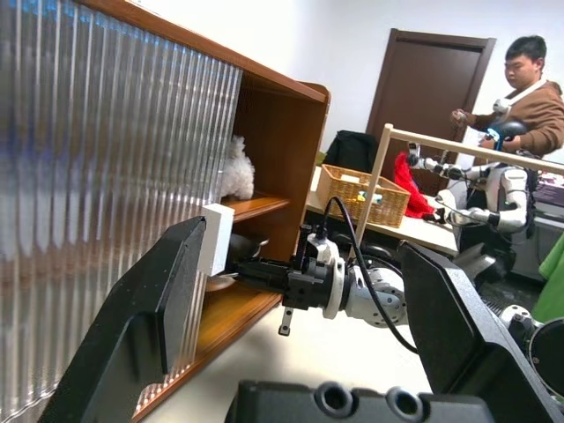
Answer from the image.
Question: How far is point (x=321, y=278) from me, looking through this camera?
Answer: Looking through the camera, point (x=321, y=278) is about 14.5 in away.

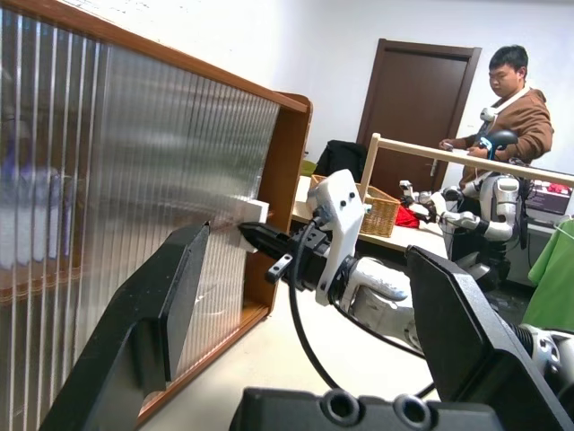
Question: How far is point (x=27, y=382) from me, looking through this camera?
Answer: Looking through the camera, point (x=27, y=382) is about 8.3 in away.

